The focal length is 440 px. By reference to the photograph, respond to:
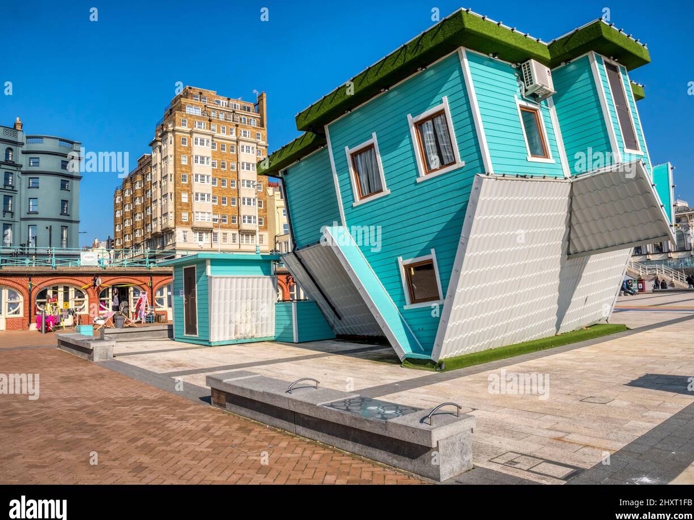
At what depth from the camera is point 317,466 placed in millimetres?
4930

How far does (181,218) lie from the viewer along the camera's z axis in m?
58.6

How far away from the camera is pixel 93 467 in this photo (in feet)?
16.6

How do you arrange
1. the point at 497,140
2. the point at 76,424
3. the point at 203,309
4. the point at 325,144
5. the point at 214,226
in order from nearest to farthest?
the point at 76,424 < the point at 497,140 < the point at 325,144 < the point at 203,309 < the point at 214,226

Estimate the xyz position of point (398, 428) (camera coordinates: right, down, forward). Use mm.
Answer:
(543, 1788, 4630)

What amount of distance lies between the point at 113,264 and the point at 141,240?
38.2 meters

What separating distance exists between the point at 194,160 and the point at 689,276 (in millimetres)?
64472

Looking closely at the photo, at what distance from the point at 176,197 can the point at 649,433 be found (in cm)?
6004

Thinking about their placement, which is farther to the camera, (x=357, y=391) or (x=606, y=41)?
(x=606, y=41)

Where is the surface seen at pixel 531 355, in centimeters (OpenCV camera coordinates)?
(502, 260, 1188)

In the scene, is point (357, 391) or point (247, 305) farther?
point (247, 305)

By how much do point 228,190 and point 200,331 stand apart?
4705cm

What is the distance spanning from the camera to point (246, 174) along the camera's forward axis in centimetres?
6398

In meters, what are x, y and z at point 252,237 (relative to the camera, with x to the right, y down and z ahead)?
(-13.74, -3.26, 63.96)

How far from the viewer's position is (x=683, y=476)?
4.16 m

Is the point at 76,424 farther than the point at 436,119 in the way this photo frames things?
No

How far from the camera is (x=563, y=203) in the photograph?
11418 mm

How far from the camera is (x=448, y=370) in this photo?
10.3m

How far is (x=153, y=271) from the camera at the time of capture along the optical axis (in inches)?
1395

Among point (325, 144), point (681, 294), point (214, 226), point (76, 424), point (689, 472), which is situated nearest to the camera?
point (689, 472)

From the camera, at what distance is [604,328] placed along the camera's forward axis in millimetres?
15280

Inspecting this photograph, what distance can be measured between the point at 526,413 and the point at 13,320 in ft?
113

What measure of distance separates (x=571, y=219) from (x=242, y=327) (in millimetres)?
12956
